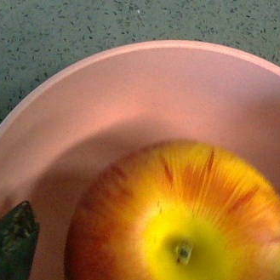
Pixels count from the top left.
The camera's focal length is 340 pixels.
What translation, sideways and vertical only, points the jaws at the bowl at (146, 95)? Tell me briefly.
Shift it 5 mm left and 16 mm up.

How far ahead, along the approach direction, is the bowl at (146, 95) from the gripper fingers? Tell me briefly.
44 mm in the pointing direction.

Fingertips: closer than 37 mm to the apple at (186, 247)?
Yes

